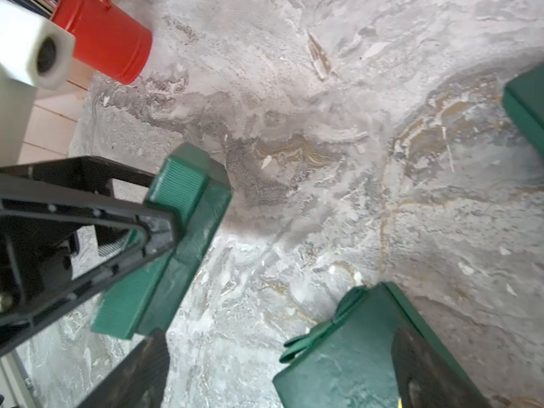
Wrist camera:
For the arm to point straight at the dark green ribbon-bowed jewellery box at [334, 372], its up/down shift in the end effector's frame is 5.6 centimetres down.
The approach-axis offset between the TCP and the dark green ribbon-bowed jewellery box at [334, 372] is 2.6 centimetres.
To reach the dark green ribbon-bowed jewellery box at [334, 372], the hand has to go right.
